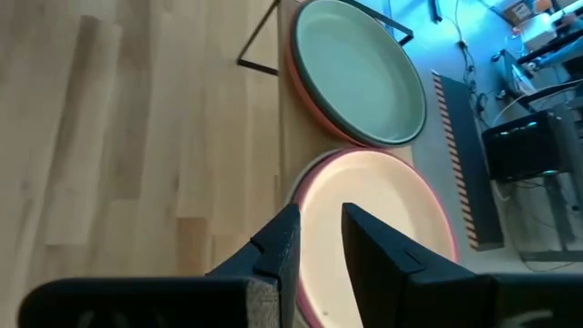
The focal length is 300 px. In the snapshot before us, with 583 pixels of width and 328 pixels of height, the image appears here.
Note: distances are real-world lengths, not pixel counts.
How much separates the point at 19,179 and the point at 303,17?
0.338 metres

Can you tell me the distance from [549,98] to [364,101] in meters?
3.565

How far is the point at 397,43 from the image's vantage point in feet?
1.273

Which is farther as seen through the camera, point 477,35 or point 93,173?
point 477,35

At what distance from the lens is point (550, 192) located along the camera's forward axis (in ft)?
8.705

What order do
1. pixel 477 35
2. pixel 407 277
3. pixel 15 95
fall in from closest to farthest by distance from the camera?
1. pixel 407 277
2. pixel 15 95
3. pixel 477 35

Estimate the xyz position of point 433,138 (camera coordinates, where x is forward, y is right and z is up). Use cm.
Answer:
(223.8, 102.5, 20.0)

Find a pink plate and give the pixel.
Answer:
(384, 216)

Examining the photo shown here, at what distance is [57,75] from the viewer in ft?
1.104

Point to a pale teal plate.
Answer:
(359, 74)

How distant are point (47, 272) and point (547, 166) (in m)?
2.890

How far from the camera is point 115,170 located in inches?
13.48

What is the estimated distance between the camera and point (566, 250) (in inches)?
101.85

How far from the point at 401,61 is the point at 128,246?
1.320 ft

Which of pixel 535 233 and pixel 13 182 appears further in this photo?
pixel 535 233

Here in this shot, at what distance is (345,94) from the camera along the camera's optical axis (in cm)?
33.4

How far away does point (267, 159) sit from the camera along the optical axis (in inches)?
17.95

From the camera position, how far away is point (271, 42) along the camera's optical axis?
52.3 centimetres

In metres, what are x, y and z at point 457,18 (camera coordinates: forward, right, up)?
(3.085, 1.681, 1.547)
